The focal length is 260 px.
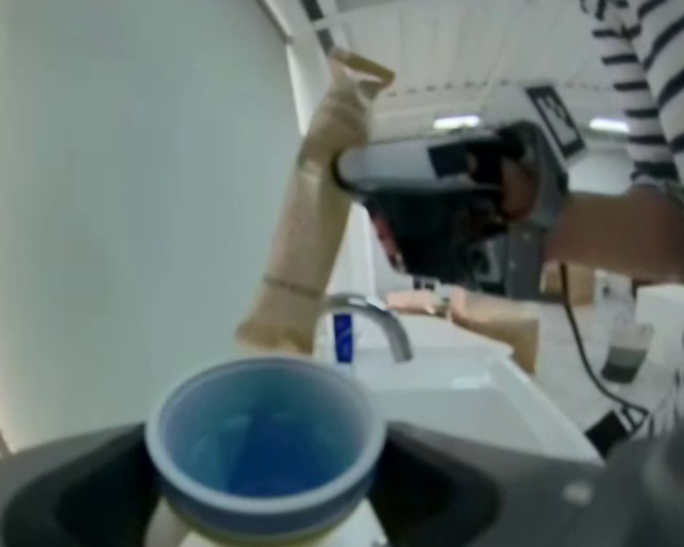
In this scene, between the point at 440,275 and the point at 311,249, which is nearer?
the point at 311,249

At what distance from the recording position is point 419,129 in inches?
156.18

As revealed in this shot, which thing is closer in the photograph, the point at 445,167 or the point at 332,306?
the point at 445,167

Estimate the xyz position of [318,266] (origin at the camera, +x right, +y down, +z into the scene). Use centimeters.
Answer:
(-1.3, -0.4, 14.4)

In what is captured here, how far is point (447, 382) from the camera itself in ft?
1.880

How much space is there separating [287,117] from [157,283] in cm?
120.7

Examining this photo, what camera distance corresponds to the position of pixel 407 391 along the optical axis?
0.553 meters

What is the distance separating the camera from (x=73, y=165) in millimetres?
197

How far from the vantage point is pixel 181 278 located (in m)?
0.384

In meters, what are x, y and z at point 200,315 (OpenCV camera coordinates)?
(-0.254, 0.076, 0.421)

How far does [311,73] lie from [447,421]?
1.884m

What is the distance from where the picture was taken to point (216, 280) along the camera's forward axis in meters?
0.490

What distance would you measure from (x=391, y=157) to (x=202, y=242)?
43.1cm

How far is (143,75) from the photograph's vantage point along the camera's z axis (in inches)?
12.44

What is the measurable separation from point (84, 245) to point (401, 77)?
10.874 ft

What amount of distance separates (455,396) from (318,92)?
171.0 cm

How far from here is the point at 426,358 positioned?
70.3 centimetres

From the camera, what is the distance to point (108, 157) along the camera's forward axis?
0.251m

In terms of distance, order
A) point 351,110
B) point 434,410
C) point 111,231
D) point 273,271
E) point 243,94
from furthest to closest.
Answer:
point 243,94
point 434,410
point 111,231
point 351,110
point 273,271

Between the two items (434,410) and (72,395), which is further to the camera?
(434,410)

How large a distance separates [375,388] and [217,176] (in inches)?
23.79

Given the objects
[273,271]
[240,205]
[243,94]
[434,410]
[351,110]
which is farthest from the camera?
[243,94]

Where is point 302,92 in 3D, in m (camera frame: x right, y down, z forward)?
(-0.182, -1.139, 1.480)
